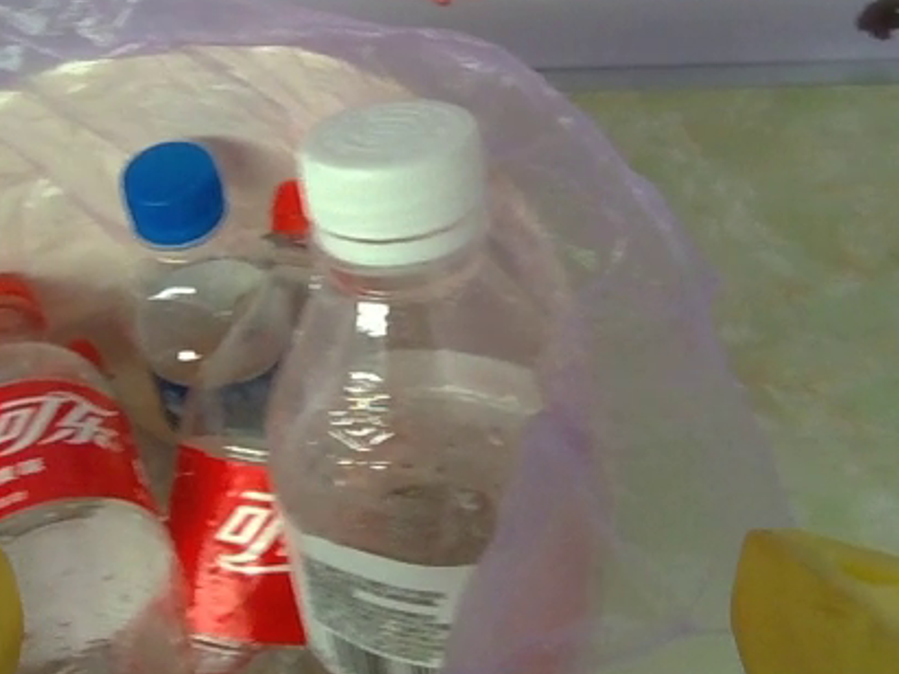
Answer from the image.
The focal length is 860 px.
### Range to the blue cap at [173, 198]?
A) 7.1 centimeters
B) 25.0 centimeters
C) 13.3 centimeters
B)

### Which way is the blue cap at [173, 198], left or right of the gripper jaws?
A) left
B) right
A)

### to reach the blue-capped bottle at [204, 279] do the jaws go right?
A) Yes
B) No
B)

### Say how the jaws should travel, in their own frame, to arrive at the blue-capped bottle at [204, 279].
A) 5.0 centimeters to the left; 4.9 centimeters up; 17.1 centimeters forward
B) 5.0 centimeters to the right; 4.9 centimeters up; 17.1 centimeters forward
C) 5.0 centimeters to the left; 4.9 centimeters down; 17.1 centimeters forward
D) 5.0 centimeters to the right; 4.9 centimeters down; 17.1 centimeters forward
C)

